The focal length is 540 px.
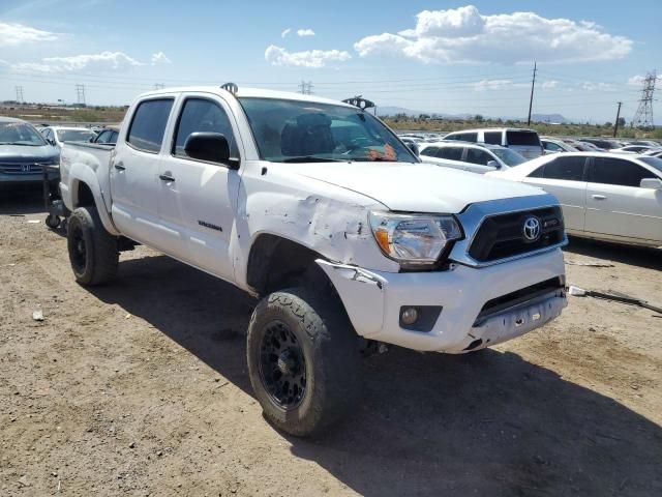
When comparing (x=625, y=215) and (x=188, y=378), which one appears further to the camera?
(x=625, y=215)

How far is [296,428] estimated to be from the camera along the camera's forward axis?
3188mm

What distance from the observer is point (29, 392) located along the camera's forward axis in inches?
146

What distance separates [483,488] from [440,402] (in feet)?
3.08

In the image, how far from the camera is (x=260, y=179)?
343 centimetres

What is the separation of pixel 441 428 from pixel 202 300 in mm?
3132

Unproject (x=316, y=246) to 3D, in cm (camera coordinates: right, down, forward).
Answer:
(-8, -1, 299)

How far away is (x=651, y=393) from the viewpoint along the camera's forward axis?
396 centimetres

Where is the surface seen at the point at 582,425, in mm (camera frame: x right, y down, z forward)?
(1639, 1148, 3520)

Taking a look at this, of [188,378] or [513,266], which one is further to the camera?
[188,378]

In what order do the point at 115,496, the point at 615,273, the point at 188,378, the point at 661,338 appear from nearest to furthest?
1. the point at 115,496
2. the point at 188,378
3. the point at 661,338
4. the point at 615,273

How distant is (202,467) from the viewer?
9.77 feet

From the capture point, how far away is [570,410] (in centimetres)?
371

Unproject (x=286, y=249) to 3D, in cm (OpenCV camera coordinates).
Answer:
(-30, 0, 355)

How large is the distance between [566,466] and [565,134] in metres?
67.6

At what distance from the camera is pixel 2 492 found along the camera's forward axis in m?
2.73

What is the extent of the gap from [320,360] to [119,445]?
131 cm

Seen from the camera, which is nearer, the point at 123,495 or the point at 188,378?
the point at 123,495

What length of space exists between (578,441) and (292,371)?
1820mm

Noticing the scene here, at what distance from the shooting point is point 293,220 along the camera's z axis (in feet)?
10.3

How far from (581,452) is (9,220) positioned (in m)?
10.1

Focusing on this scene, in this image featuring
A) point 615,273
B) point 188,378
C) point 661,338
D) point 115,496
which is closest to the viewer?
point 115,496

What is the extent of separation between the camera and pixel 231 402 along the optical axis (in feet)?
12.1
